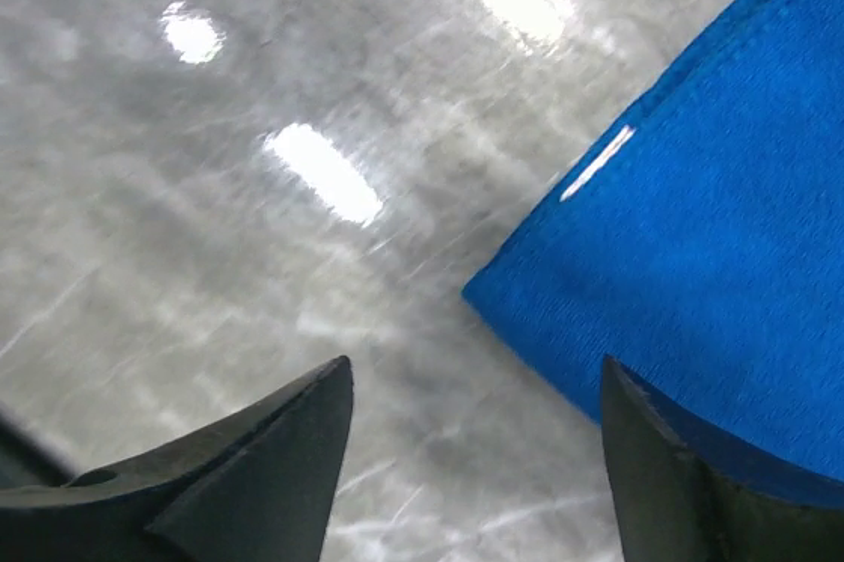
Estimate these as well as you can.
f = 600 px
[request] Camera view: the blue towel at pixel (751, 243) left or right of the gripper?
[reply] right
